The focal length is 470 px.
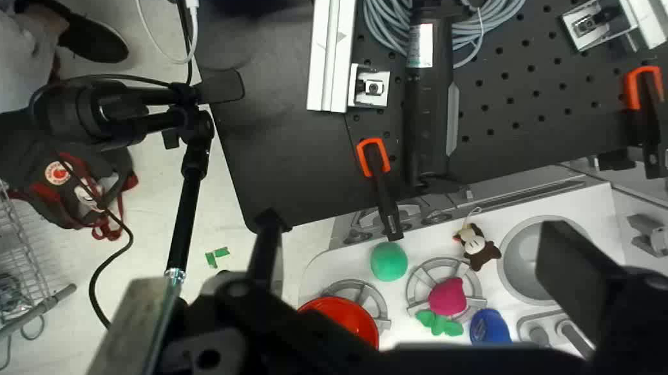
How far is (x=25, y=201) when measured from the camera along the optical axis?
51.33 inches

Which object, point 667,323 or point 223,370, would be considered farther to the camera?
point 223,370

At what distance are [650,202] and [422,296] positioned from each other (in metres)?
0.40

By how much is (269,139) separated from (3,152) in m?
1.05

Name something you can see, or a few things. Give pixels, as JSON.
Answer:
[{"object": "tap", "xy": [574, 337]}]

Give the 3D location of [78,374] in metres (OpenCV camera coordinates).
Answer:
(-0.827, 0.605, 1.512)

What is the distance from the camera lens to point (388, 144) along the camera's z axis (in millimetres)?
516

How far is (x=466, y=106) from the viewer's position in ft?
1.65

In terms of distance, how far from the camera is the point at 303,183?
0.54 m

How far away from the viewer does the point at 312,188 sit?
1.776ft

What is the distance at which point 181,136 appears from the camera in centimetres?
48.6

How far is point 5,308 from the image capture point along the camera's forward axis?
1.33m

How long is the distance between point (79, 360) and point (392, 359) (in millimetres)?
1725

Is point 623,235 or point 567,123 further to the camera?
point 623,235

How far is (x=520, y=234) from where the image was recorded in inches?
33.46

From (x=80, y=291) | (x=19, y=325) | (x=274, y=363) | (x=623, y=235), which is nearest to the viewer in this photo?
(x=274, y=363)

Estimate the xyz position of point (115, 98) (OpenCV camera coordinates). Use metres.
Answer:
(-0.185, -0.075, 0.399)

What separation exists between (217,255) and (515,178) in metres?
0.87
